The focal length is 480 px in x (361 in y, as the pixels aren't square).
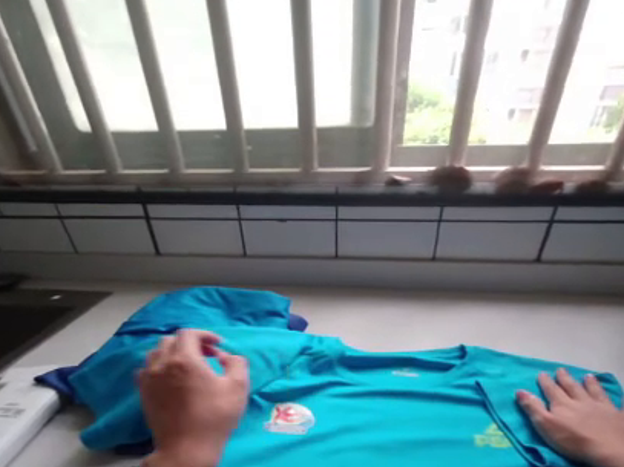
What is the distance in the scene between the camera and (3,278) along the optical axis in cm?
82.9

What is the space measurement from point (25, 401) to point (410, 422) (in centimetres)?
38.5

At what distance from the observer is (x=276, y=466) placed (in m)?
0.356

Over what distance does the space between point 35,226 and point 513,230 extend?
756 millimetres

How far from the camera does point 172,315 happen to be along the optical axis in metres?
0.538

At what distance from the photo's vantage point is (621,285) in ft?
2.422

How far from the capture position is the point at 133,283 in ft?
2.702

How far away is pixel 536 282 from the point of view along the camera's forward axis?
0.761m

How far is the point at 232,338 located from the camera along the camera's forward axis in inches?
19.35

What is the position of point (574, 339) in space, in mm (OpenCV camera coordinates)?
(329, 169, 582)

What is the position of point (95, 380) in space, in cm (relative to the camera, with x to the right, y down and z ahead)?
(-21.0, 18.0, 43.2)

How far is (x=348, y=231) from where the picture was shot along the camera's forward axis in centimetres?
77.0

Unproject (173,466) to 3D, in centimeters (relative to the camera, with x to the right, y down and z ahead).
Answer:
(-9.0, 19.2, 26.6)

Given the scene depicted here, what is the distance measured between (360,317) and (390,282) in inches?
5.34

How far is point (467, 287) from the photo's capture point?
0.788 metres

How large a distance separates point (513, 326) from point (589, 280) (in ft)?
0.630
